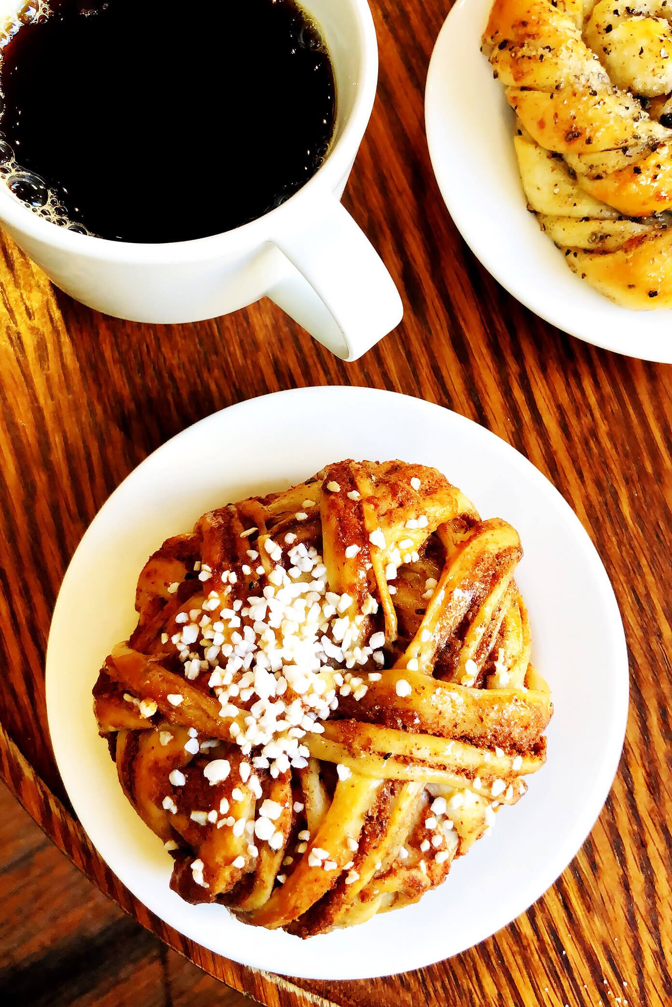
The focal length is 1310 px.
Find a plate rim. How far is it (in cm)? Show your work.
Pixel: (618, 675)
Endpoints: (74, 554), (614, 771)
Span in the image = √((614 - 74)² + (771 - 554)²) = 582 px
Real span ≈ 16.1 cm
Distance from the camera = focal length · real span / span in the image = 1310 · 16.1 / 582 = 36.2 cm
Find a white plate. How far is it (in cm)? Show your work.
Pixel: (558, 654)
Endpoints: (139, 468), (570, 859)
Span in the image = √((570 - 139)² + (859 - 468)²) = 582 px
Real span ≈ 16.0 cm
Distance from the camera = focal length · real span / span in the image = 1310 · 16.0 / 582 = 36.0 cm
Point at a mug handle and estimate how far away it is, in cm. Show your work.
Pixel: (338, 284)
Endpoints: (311, 224), (366, 350)
Span in the image = √((366 - 311)² + (350 - 224)²) = 137 px
Real span ≈ 3.1 cm
Distance from the camera = focal length · real span / span in the image = 1310 · 3.1 / 137 = 29.6 cm
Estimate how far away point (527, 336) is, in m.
0.403
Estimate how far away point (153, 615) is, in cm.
33.3
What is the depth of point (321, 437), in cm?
37.0
